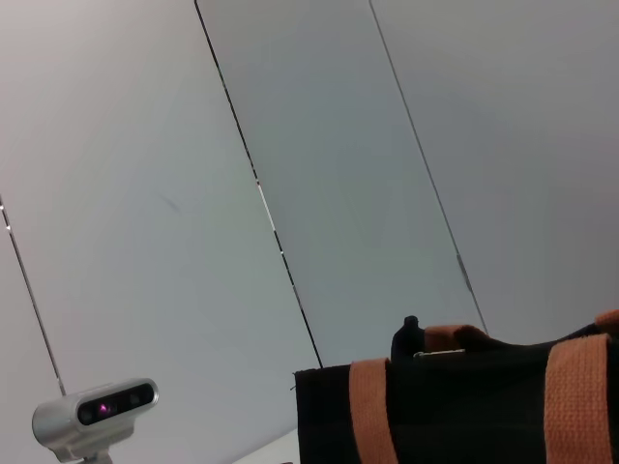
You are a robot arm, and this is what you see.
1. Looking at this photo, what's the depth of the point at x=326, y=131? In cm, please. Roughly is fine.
approximately 89 cm
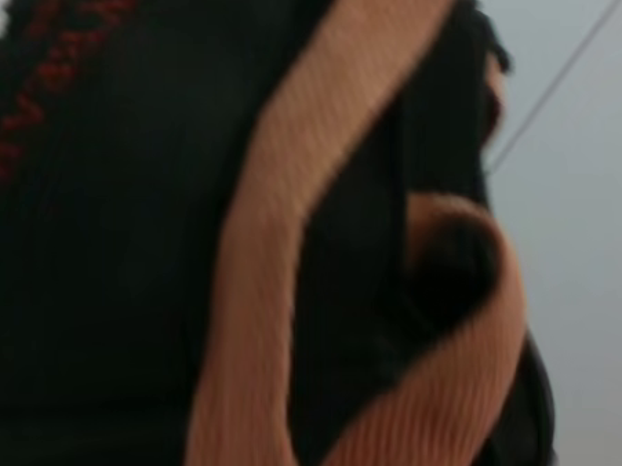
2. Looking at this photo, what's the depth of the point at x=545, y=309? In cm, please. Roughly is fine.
approximately 60 cm
